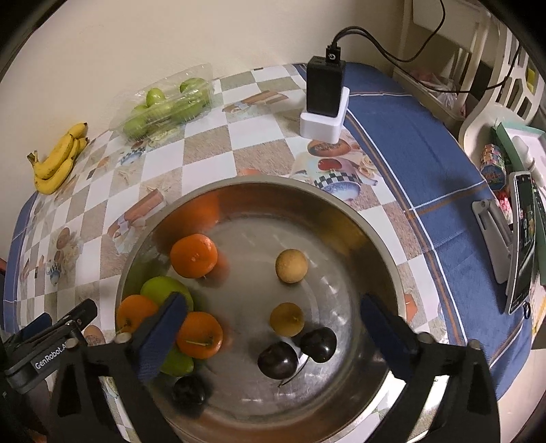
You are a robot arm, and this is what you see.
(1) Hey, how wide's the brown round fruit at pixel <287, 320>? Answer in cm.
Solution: 2.5 cm.
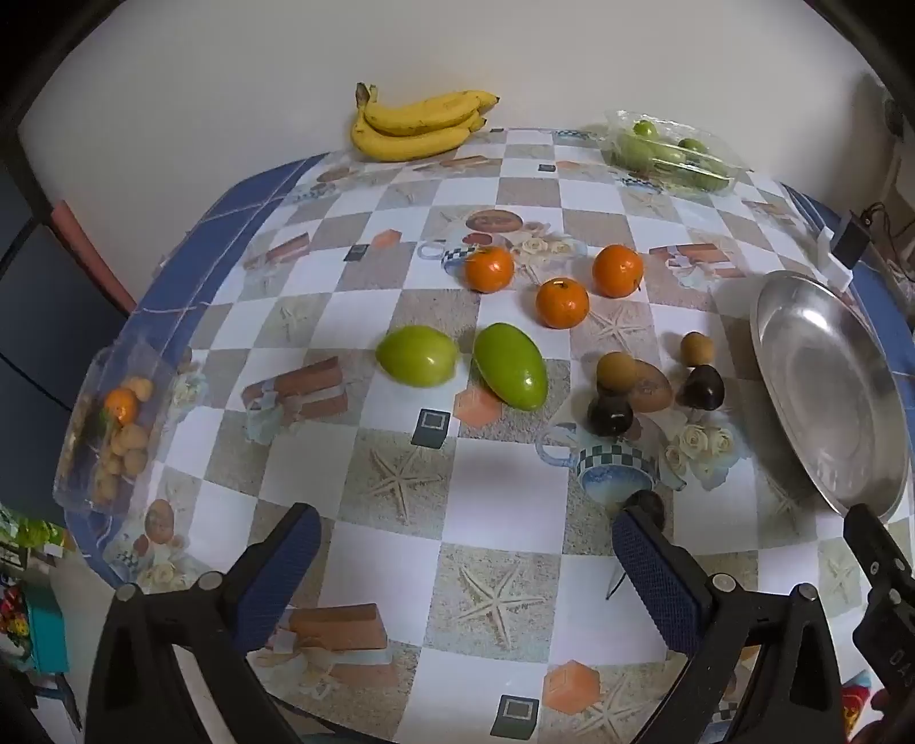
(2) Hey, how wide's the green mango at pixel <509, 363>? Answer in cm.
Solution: 3.5 cm.
